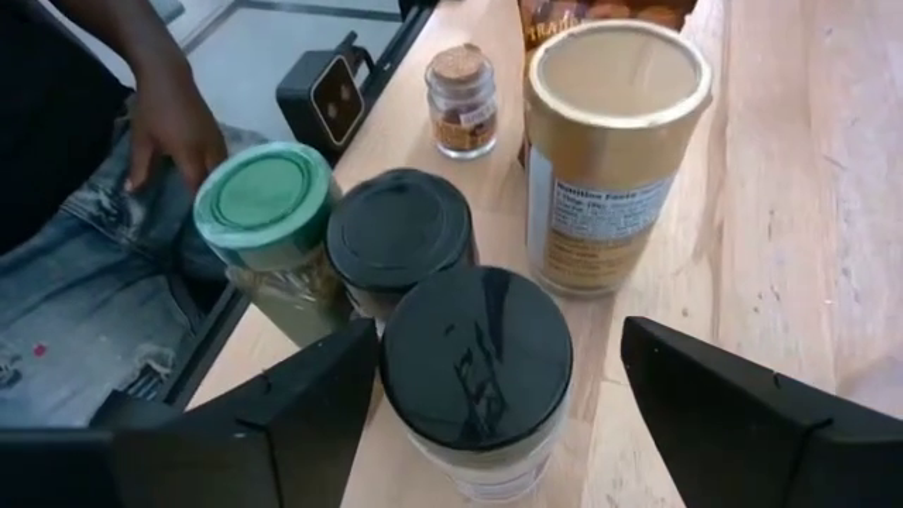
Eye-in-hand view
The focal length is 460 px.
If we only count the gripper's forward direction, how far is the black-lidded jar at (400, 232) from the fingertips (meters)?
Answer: 0.029 meters.
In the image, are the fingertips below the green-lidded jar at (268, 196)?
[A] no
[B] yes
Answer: B
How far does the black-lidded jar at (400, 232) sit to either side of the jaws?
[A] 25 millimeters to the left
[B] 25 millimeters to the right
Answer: A
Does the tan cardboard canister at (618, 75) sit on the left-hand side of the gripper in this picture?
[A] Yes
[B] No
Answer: B
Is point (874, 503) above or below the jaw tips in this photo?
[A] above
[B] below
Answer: B
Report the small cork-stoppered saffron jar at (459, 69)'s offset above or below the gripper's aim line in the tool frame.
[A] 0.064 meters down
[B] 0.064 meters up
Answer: B
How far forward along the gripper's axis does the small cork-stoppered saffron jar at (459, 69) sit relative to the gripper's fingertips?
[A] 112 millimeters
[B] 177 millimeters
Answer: B
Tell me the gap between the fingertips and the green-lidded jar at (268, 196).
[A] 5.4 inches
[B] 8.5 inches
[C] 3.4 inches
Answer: C
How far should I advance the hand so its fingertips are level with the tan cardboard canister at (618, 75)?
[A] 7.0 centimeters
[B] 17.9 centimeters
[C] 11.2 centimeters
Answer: A
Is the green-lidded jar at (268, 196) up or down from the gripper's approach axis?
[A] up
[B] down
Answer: A
